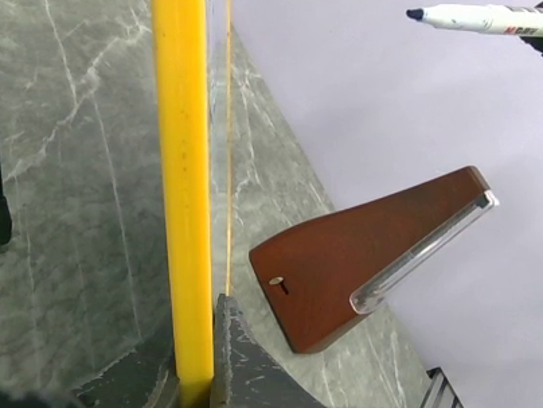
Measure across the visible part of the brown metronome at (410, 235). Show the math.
Real span ≈ 20.0 cm
Edges: (270, 306), (492, 195)
Span in pixels = √((492 − 270)² + (306 − 195)²) = 248 px
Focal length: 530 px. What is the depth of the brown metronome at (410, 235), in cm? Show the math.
Distance = focal length × real span ÷ span in pixels = 530 × 20.0 ÷ 248 = 42.7 cm
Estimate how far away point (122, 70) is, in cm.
47.3
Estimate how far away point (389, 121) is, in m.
0.71
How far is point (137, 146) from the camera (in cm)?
43.5
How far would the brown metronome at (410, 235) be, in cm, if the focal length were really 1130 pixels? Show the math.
Distance = focal length × real span ÷ span in pixels = 1130 × 20.0 ÷ 248 = 91.1 cm
